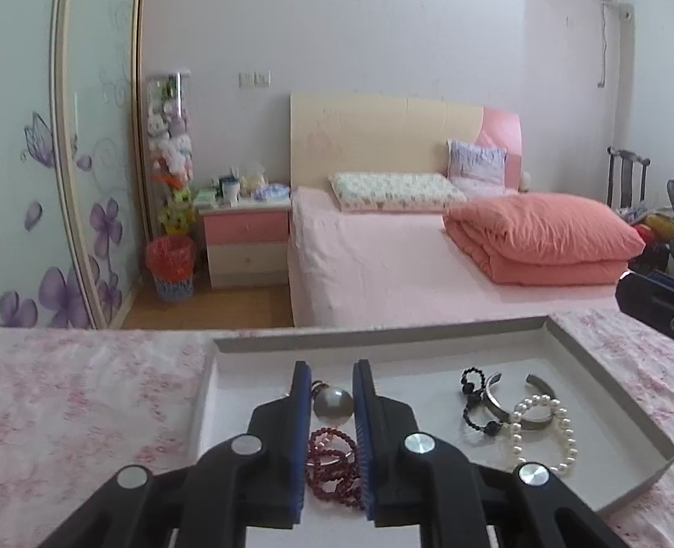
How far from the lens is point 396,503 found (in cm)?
6.2

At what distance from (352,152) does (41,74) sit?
162.7cm

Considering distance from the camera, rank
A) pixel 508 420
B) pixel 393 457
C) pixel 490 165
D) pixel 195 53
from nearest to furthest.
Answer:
1. pixel 393 457
2. pixel 508 420
3. pixel 195 53
4. pixel 490 165

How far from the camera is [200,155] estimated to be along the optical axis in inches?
78.13

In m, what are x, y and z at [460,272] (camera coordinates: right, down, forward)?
(0.422, -0.006, 1.239)

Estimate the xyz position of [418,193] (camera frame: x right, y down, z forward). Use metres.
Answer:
(0.403, -0.399, 1.793)

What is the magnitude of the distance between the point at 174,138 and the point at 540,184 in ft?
7.955

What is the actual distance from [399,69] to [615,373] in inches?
82.86

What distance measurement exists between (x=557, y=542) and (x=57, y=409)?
34.1 cm

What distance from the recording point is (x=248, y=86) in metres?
1.870

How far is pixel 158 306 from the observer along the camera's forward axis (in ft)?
5.850

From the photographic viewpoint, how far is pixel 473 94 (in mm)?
2074

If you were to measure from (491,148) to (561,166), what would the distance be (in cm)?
74.9

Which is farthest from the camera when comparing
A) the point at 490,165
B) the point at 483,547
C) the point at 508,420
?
the point at 490,165

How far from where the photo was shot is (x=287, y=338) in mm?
304

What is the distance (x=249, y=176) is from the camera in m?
1.988

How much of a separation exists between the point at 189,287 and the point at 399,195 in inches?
45.91

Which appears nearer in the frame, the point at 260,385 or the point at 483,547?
the point at 483,547

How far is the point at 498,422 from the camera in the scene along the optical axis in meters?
0.254

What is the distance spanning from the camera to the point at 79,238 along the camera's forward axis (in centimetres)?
122.0

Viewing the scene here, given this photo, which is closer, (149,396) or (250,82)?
(149,396)

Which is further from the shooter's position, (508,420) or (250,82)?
(250,82)

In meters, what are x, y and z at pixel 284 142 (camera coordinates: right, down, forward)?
(-0.298, -0.751, 2.039)
